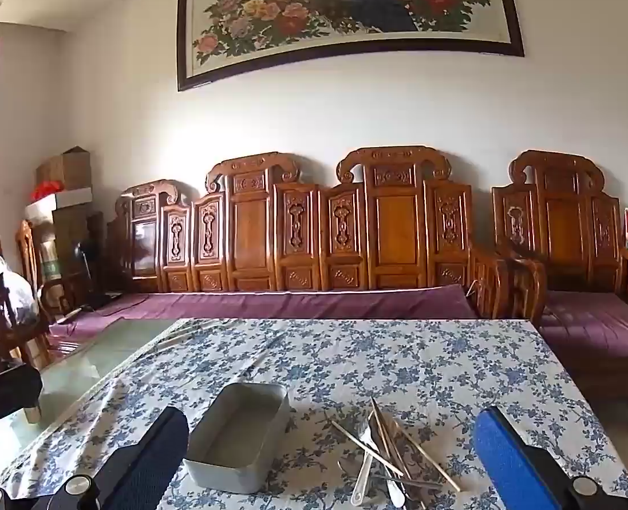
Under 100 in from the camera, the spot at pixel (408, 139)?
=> yes
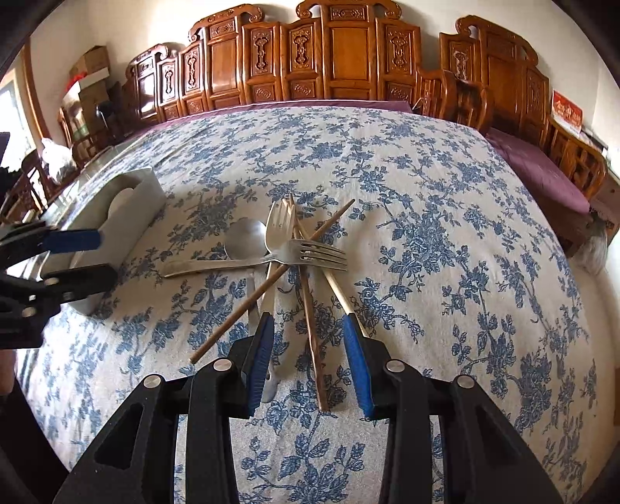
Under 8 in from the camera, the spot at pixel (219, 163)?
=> no
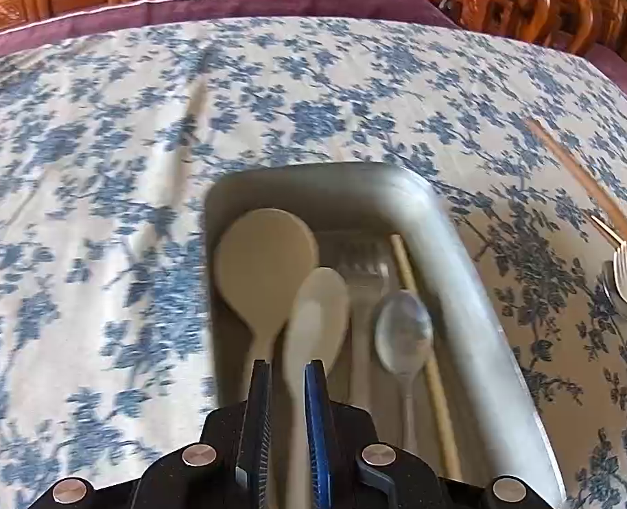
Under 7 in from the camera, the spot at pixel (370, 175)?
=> no
